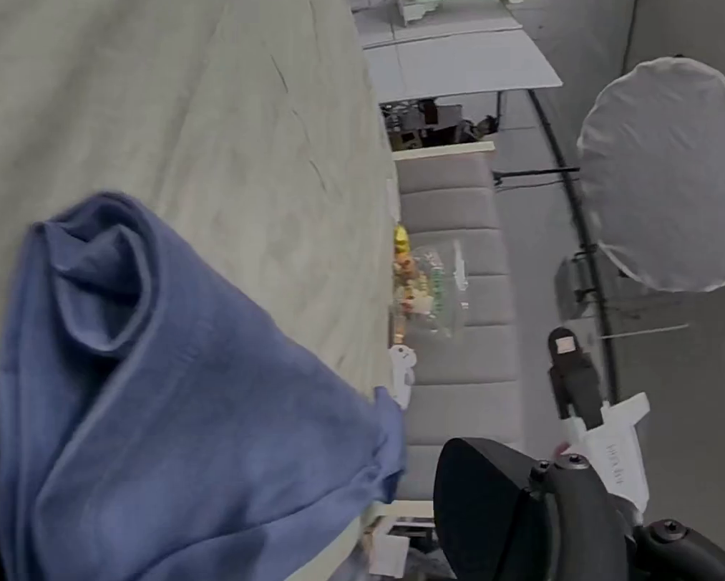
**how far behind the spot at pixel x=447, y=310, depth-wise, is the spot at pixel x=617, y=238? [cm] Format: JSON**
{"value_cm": 45.5}

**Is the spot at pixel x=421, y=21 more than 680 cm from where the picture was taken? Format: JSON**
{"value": false}

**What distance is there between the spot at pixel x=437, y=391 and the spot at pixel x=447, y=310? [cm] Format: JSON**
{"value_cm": 24.3}

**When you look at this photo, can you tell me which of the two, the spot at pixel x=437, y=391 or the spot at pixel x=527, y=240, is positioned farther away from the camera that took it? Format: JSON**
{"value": "spot at pixel x=527, y=240"}

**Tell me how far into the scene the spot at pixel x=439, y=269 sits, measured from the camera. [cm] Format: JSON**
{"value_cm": 103.7}

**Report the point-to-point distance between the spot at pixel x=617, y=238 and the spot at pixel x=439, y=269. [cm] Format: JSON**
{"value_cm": 96.7}

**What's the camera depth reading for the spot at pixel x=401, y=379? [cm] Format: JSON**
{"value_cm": 99.1}

